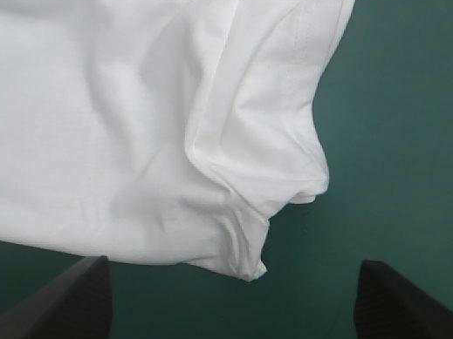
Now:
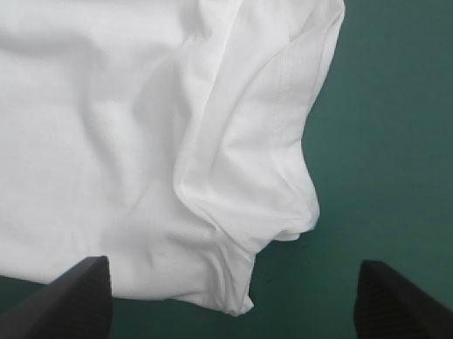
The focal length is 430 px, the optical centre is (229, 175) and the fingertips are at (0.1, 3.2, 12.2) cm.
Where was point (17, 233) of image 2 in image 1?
[24, 199]
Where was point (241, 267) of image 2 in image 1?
[256, 231]
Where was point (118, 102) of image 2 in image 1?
[125, 63]
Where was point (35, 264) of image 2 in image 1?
[43, 231]
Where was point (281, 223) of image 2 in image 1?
[296, 185]
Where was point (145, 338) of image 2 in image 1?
[157, 303]
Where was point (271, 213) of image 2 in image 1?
[285, 176]
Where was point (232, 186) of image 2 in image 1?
[245, 148]
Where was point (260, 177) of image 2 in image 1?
[273, 139]
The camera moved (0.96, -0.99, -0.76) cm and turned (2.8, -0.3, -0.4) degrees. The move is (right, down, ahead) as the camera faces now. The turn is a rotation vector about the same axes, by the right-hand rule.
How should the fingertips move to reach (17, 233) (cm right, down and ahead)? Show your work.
Same point in image 1: (24, 199)
Lens distortion: small
Corrected for the turn = (24, 199) rotated by (-2.8, 0.3, 0.4) degrees = (26, 219)
Parallax in y = 219 − 233 = -14 px
Pixels from centre = 219 − 175 = 44 px
Depth = (focal length × move down − pixels from centre × move ahead) / parallax = (430 × (-0.99) − 44 × (-0.76)) / (-14) = (-425.7 − (-33.44)) / (-14) = -392.26 / (-14) = 28.0 cm
Right of the camera ≈ -13.7 cm
Down from the camera ≈ 3.7 cm
Offset = (right, down, depth) − fingertips = (-13.7, 3.7, 28.0) − (0.1, 3.2, 12.2) = (-13.8, 0.5, 15.8) cm
Would the fingertips close on that exact spot? no
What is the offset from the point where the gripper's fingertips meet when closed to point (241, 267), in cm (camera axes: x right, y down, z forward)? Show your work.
Same point in image 1: (256, 231)
Lens distortion: small
Corrected for the turn = (256, 231) rotated by (-2.8, 0.3, 0.4) degrees = (258, 253)
Parallax in x = 258 − 241 = 17 px
Pixels from centre = 258 − 229 = 29 px
Depth = (focal length × move right − pixels from centre × move ahead) / parallax = (430 × 0.96 − 29 × (-0.76)) / 17 = (412.8 − (-22.04)) / 17 = 434.84 / 17 = 25.6 cm
Right of the camera = (x − centre x) × depth / focal length = (241 − 229) × 25.6 / 430 = 0.7 cm
Down from the camera = (y − centre y) × depth / focal length = (267 − 175) × 25.6 / 430 = 5.5 cm
Offset = (right, down, depth) − fingertips = (0.7, 5.5, 25.6) − (0.1, 3.2, 12.2) = (0.6, 2.3, 13.4) cm
Would the fingertips close on that exact spot? no
